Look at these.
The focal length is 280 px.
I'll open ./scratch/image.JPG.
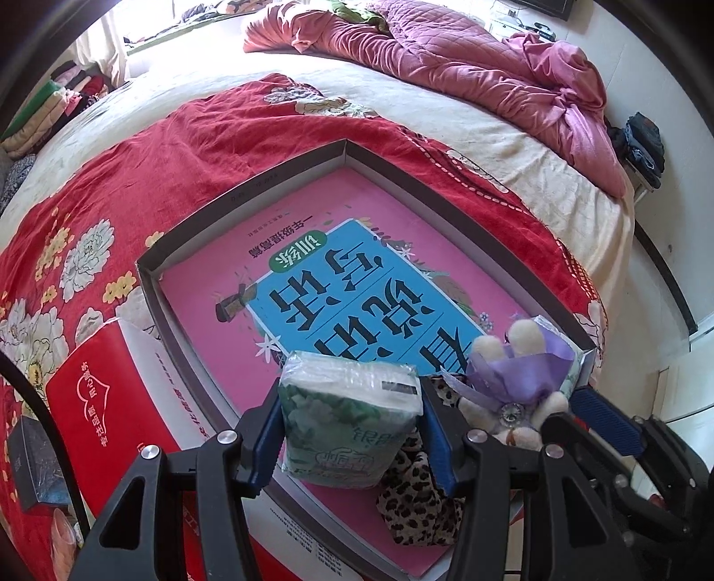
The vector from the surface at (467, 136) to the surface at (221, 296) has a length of 0.388 metres.
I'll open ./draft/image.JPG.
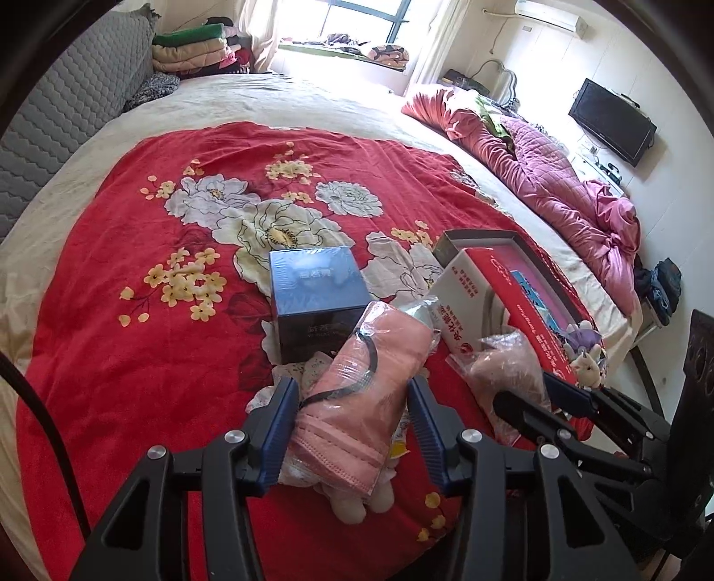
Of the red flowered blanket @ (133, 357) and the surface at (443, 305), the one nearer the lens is the red flowered blanket @ (133, 357).
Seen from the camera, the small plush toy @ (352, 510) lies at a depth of 0.154 metres.
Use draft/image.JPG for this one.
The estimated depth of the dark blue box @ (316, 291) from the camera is 0.205 metres.
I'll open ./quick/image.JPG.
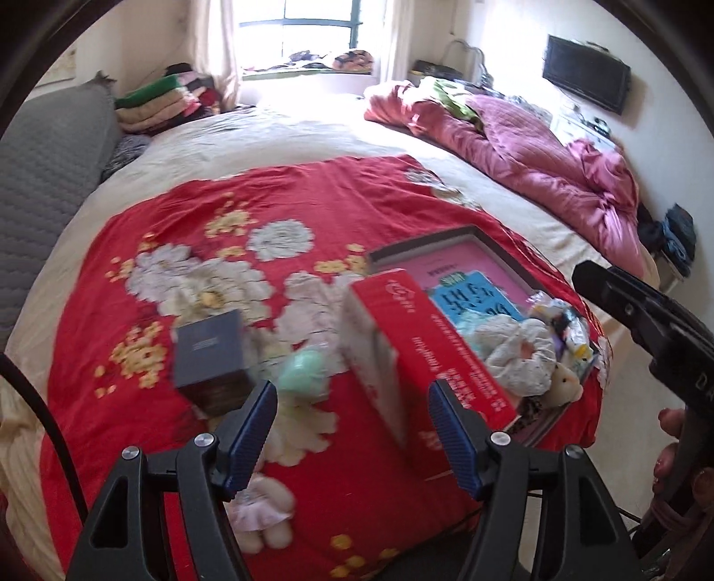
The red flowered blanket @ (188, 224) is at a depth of 0.428 metres.
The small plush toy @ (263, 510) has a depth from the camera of 0.171 metres.
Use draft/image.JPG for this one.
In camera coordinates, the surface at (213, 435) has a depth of 0.170 metres.
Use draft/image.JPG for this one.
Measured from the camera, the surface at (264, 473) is 0.066 metres away.
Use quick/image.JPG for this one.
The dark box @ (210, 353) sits 0.217 metres from the camera.
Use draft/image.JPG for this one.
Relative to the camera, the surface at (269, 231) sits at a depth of 0.311 metres.
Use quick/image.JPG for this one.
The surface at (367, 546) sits 0.177 metres from the camera.
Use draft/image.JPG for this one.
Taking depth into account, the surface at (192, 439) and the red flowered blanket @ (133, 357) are 0.086 metres apart.
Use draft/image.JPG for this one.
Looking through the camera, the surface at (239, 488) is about 0.060 metres away.
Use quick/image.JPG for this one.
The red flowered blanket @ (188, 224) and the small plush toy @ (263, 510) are 0.479 metres apart.
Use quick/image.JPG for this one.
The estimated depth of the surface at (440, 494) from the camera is 0.207 metres.
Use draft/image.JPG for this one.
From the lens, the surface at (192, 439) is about 0.162 metres away.
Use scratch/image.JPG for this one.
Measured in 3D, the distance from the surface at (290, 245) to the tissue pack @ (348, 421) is 0.152 metres.
